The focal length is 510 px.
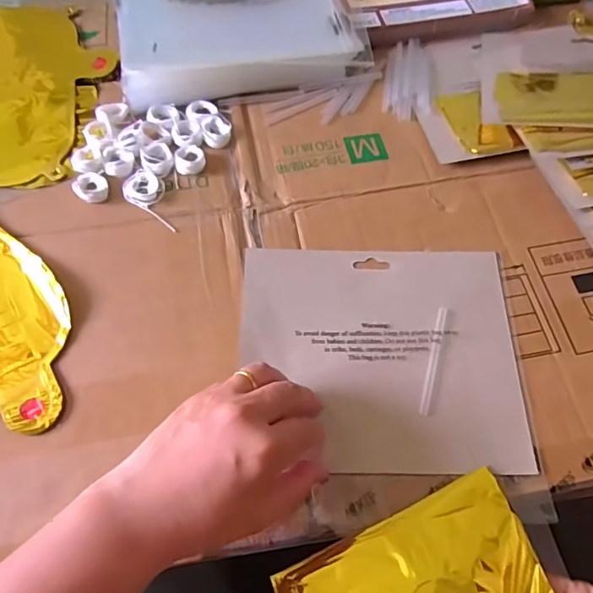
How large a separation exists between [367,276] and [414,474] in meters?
0.144

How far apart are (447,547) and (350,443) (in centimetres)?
8.3

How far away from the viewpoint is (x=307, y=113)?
1.556 ft

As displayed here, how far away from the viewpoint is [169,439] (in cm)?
26.9

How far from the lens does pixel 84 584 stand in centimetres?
22.5

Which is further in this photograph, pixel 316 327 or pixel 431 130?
pixel 431 130

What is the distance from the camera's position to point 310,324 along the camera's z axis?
0.372m

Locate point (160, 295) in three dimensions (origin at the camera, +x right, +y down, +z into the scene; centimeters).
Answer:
(-10.2, -0.1, 38.2)

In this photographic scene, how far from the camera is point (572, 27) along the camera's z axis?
52.7 centimetres

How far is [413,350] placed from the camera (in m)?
0.361

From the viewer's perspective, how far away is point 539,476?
0.322 metres

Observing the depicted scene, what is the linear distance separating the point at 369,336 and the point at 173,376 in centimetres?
14.0

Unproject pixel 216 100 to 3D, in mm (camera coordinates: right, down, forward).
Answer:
(-75, -184, 482)

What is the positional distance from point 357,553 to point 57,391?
22.1 centimetres

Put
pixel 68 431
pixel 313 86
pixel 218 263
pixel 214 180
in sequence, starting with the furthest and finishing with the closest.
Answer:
pixel 313 86 → pixel 214 180 → pixel 218 263 → pixel 68 431

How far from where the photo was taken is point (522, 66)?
490mm

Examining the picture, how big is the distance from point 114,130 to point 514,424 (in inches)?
15.87

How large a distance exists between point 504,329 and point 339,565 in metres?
0.197

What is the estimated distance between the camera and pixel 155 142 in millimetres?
450

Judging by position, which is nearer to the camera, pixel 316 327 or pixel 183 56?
pixel 316 327

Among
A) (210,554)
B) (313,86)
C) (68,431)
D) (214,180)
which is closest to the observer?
(210,554)

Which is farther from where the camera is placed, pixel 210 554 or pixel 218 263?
pixel 218 263

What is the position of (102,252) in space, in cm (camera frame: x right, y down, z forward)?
(-15.0, -3.4, 39.8)
